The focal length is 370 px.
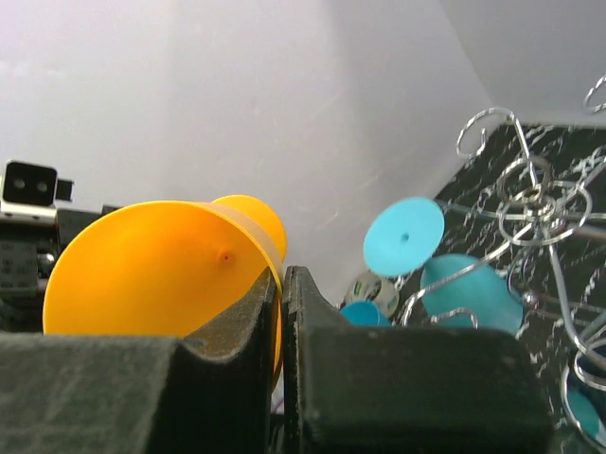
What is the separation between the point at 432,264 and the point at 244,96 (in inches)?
18.75

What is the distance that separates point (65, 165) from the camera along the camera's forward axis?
1.964 feet

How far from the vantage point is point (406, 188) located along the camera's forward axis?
2.773ft

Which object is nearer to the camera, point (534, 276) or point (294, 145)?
point (534, 276)

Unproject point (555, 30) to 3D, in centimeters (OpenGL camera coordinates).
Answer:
(42.6, 33.8, -62.3)

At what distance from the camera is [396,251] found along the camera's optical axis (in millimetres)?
306

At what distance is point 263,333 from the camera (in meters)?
0.097

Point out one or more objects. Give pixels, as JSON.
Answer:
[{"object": "glass", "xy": [151, 274]}]

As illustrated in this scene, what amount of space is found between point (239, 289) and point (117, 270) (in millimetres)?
65

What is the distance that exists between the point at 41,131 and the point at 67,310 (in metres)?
0.586

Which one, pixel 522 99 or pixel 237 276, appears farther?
pixel 522 99

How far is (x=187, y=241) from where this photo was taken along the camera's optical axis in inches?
6.53

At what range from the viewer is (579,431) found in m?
0.406

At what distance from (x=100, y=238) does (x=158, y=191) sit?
1.851 ft

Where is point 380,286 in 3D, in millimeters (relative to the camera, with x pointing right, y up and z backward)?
(148, -107, -720)

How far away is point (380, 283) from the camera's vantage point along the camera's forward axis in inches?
28.53

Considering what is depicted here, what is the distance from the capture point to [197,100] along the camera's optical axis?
2.095 ft

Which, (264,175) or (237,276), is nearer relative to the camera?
(237,276)
